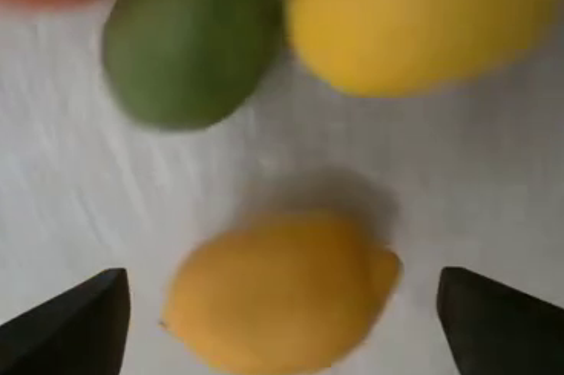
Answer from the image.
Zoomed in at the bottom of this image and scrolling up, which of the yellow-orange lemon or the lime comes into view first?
The yellow-orange lemon
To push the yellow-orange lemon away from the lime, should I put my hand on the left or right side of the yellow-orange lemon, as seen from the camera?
Left
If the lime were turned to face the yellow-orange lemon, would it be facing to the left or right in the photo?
Right
